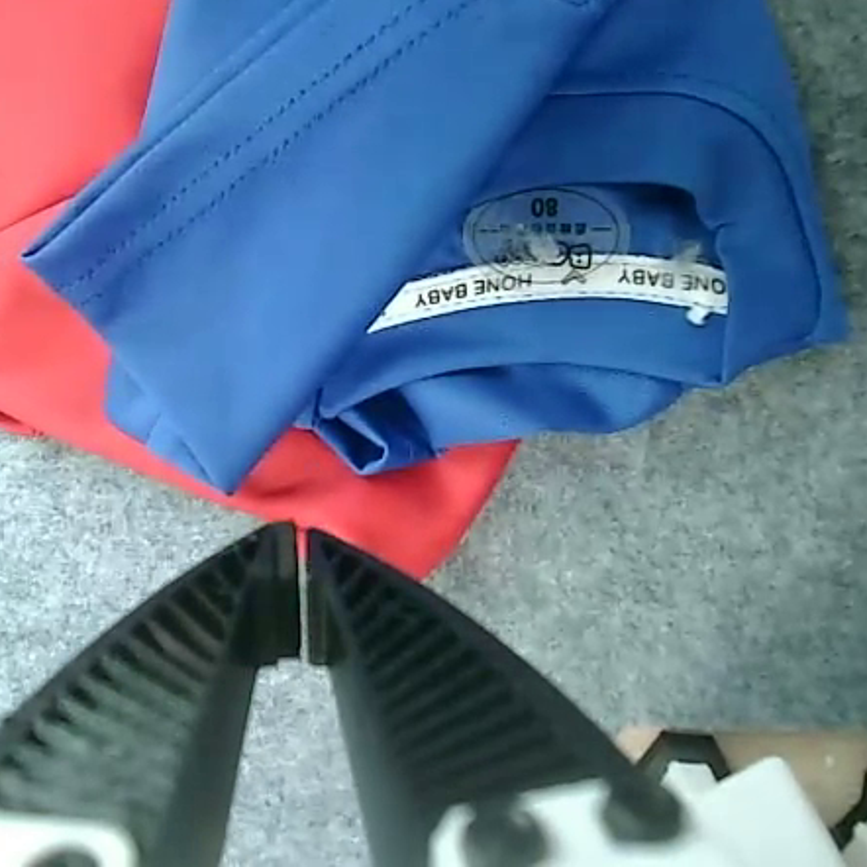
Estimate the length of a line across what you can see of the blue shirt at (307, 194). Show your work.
True size: about 16.3 cm
Edges: (40, 241), (796, 110)
Apparent size = sqrt((796 - 40)^2 + (241 - 110)^2) = 767 px
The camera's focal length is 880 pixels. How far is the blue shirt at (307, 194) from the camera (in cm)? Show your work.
Distance = focal length * true size / apparent size = 880 * 16.3 / 767 = 18.7 cm
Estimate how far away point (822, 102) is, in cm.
20.2
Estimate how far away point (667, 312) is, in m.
0.202
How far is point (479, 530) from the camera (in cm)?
23.4
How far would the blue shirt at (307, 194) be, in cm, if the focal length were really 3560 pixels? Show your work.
Distance = focal length * true size / apparent size = 3560 * 16.3 / 767 = 75.7 cm
